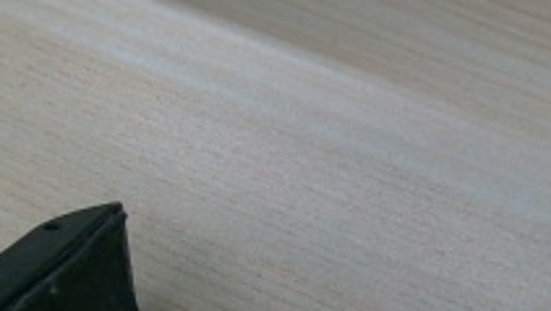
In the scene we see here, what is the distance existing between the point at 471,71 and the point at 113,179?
0.077 meters

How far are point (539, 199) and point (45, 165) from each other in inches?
3.82

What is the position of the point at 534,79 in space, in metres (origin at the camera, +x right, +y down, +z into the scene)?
(0.055, -0.016, 0.116)

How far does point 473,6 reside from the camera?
0.419 feet

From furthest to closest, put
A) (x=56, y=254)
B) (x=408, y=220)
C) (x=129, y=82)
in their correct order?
(x=129, y=82), (x=408, y=220), (x=56, y=254)

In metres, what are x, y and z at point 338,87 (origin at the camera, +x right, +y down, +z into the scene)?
(0.014, -0.014, 0.121)

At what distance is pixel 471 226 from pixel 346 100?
37 mm

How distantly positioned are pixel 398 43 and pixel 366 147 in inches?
1.09

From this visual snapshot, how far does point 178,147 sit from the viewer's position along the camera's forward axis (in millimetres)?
118

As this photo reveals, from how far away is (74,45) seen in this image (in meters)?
0.136

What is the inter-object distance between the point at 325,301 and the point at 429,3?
0.241 ft

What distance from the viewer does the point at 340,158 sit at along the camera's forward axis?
11.2 centimetres

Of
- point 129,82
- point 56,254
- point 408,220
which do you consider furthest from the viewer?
point 129,82

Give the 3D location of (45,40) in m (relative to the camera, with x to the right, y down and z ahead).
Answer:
(-0.051, -0.025, 0.137)

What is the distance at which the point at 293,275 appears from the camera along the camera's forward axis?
0.102 metres

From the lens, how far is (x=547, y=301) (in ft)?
0.304

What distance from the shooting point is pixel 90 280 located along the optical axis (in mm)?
74

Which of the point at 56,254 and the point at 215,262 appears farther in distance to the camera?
the point at 215,262

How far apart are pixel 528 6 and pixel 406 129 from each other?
0.045m

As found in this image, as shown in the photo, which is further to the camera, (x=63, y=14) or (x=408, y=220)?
(x=63, y=14)

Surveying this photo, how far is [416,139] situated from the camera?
112 millimetres

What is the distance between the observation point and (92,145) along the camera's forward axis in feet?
0.398

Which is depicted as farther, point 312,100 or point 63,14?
point 63,14
